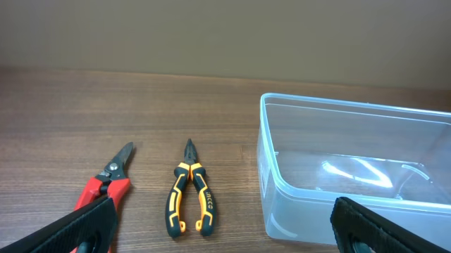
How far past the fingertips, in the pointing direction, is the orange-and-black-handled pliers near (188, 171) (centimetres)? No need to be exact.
18 centimetres

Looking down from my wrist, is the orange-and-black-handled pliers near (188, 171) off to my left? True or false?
true

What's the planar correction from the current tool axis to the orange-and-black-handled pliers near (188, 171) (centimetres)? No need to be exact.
5 centimetres to the left; 11 centimetres down

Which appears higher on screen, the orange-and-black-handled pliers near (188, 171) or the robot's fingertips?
the orange-and-black-handled pliers near (188, 171)

